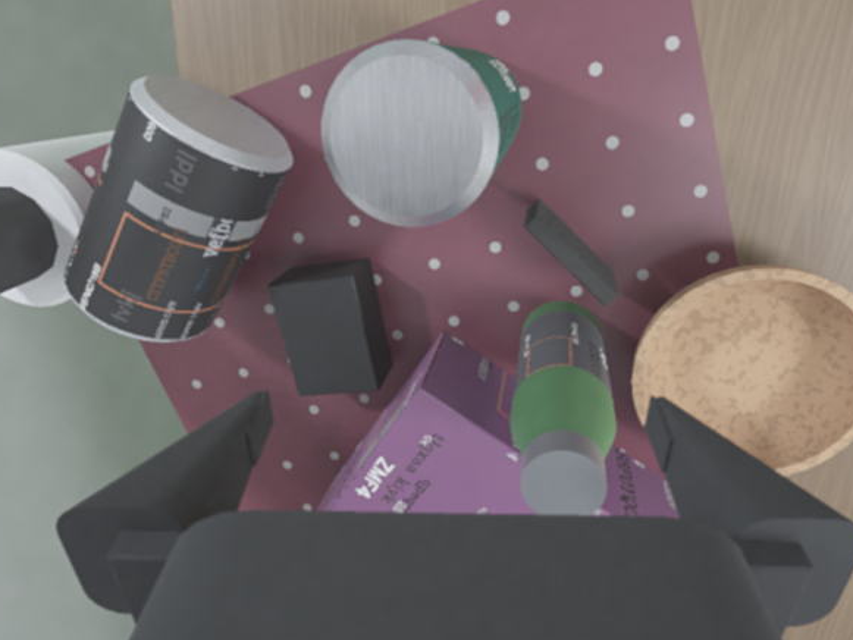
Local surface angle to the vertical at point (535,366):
0°
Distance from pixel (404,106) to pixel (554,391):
12.4 centimetres
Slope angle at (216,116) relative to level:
90°
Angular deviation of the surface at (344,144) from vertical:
90°
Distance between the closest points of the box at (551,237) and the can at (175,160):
11.3 centimetres
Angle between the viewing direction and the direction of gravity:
25°
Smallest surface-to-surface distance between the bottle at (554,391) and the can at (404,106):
8.1 centimetres
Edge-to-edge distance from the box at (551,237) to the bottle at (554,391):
1.6 centimetres
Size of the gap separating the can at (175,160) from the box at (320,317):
1.6 centimetres
